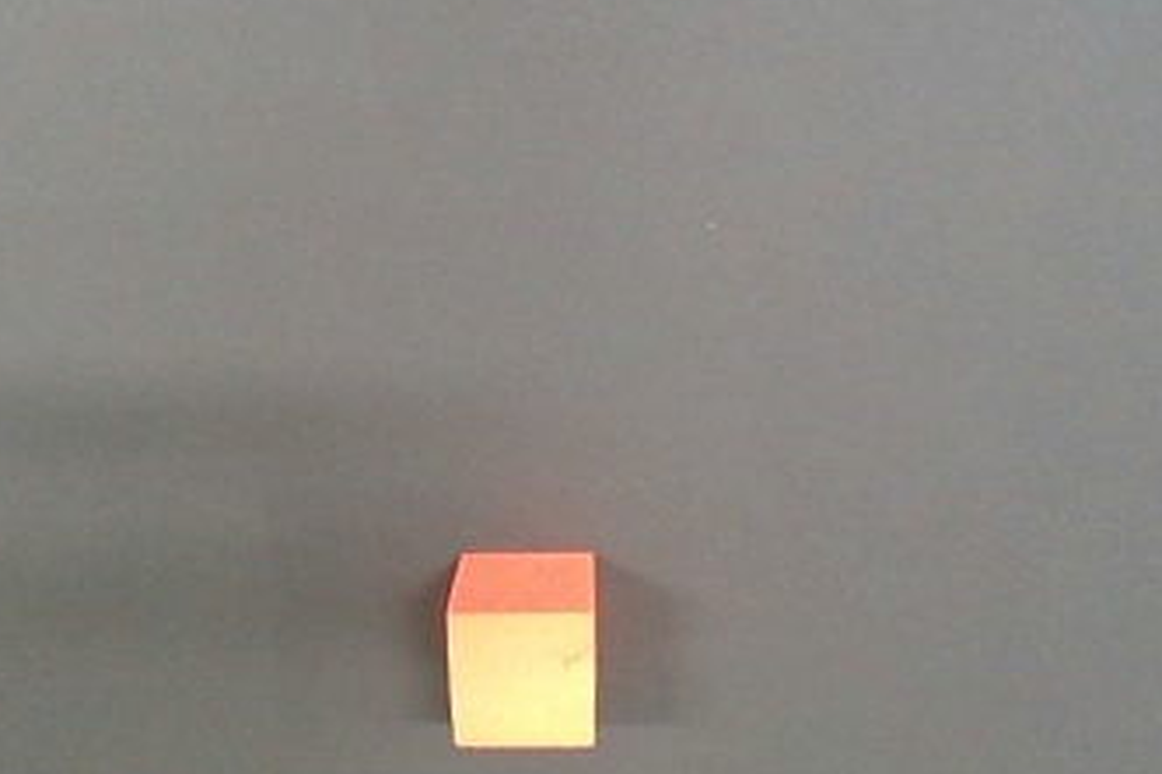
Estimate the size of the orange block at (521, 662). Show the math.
True size ≈ 8.2 cm
Opposite edges: (521, 555), (521, 747)
Size in pixels = 747 − 555 = 192 px
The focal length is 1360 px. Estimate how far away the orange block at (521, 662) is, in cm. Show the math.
Distance from the camera = focal length × true size ÷ size in pixels = 1360 × 8.2 ÷ 192 = 58.1 cm
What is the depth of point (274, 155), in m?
0.57
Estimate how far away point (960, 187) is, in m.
0.55
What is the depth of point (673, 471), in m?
0.59
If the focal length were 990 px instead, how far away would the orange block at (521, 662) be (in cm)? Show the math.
Distance from the camera = focal length × true size ÷ size in pixels = 990 × 8.2 ÷ 192 = 42.3 cm
